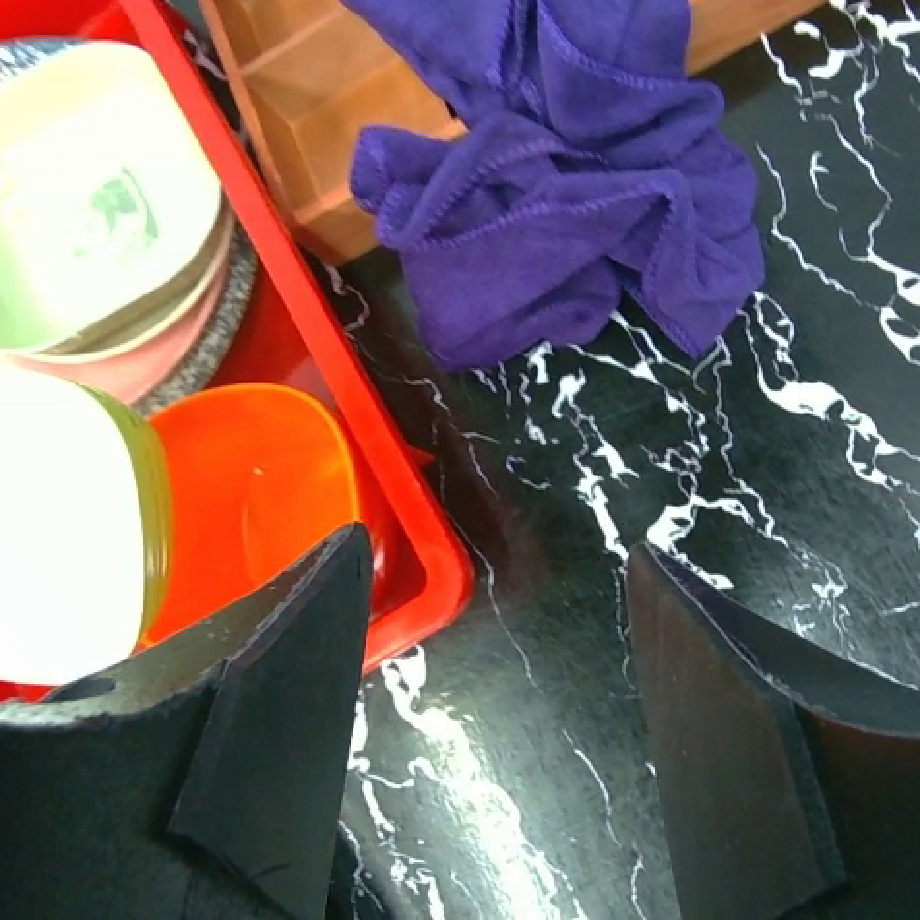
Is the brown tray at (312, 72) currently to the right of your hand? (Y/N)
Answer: N
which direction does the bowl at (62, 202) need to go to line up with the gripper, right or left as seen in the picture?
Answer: Right
